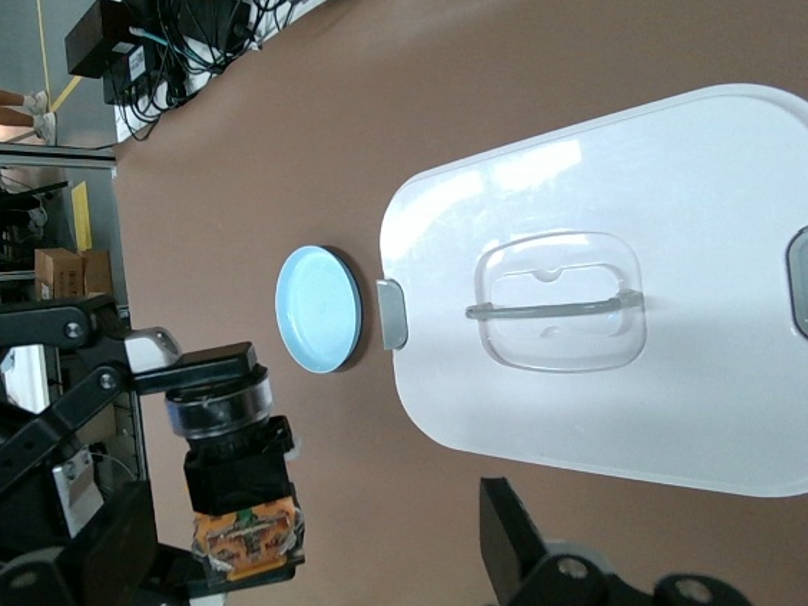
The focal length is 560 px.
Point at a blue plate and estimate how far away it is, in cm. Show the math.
Pixel: (318, 307)
Endpoints: (318, 247), (318, 373)
Span in the image = 373 - 247 = 126 px
Physical span ≈ 18.5 cm
Distance = focal length × physical span / span in the image = 560 × 18.5 / 126 = 82.2 cm
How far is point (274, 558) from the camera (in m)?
0.223
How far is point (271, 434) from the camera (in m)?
0.231
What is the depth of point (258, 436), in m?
0.232
